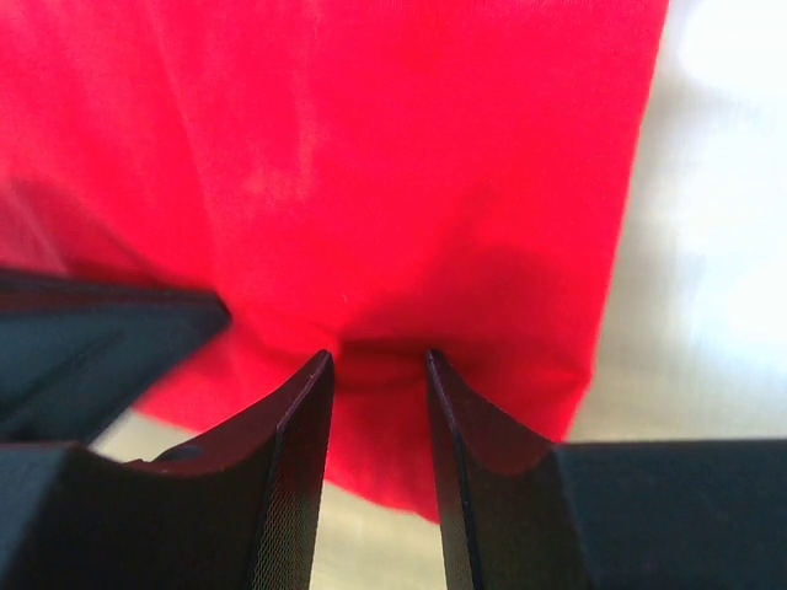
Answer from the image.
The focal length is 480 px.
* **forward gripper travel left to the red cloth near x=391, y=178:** 29 millimetres
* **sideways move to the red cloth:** 5 millimetres right
